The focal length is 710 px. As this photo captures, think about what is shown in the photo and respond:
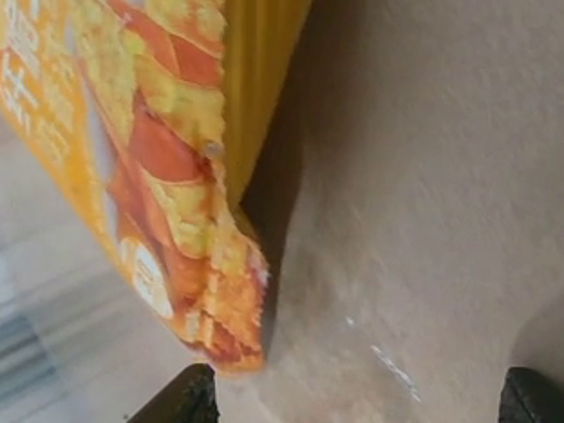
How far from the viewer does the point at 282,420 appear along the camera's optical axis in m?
0.186

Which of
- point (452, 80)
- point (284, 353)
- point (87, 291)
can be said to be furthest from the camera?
point (87, 291)

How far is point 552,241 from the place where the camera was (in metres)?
0.078

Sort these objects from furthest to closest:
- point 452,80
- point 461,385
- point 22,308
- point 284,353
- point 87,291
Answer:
1. point 22,308
2. point 87,291
3. point 284,353
4. point 461,385
5. point 452,80

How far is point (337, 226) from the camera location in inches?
4.64

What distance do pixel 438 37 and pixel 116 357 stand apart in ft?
1.083

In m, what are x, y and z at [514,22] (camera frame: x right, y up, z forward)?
(0.023, 0.019, 0.069)

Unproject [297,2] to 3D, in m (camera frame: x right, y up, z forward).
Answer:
(0.002, 0.025, 0.084)

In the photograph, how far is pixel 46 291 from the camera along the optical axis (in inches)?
20.15

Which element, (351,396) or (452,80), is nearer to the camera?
(452,80)

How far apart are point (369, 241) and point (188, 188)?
3.2cm

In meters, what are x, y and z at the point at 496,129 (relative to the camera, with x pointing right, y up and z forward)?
(0.024, 0.009, 0.077)

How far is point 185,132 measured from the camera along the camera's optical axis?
0.112m

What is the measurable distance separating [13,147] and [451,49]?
1.078 ft

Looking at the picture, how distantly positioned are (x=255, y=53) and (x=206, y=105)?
0.051ft

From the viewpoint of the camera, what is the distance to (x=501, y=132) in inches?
3.02

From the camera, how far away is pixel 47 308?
54.4 centimetres

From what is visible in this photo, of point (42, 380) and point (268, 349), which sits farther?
point (42, 380)

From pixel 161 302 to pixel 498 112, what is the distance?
108 mm

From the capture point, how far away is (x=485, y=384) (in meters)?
0.101

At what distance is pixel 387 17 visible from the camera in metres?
0.084

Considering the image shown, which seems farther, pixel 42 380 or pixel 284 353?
pixel 42 380

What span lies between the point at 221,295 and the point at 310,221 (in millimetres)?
26
